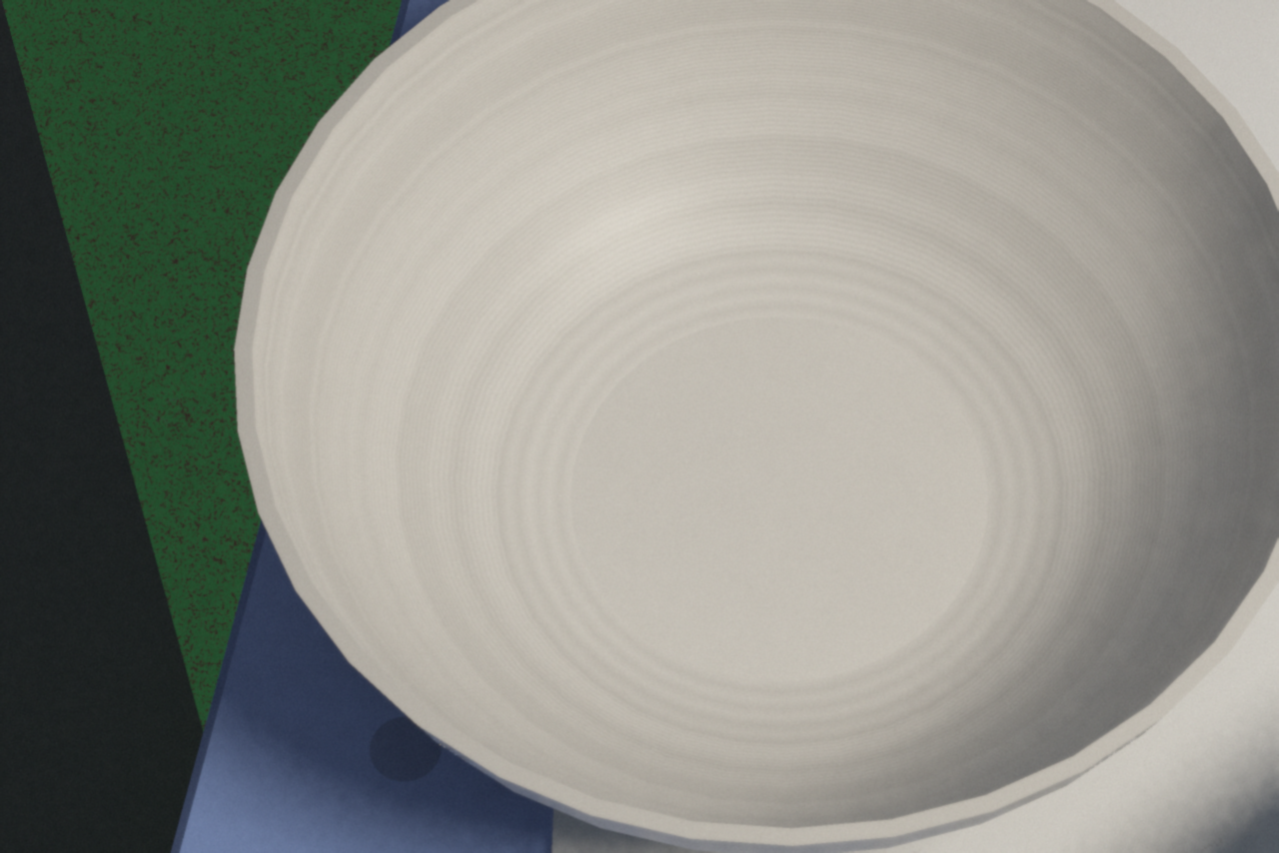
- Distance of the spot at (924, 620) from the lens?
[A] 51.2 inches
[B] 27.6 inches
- [B] 27.6 inches
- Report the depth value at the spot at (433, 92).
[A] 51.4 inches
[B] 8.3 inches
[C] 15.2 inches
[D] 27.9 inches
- [D] 27.9 inches
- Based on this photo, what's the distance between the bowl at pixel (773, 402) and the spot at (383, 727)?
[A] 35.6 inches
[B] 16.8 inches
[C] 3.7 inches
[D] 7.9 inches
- [C] 3.7 inches
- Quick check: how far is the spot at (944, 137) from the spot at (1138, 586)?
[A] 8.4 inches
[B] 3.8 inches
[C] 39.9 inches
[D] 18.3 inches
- [B] 3.8 inches
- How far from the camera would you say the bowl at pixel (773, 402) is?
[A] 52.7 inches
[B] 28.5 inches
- [B] 28.5 inches
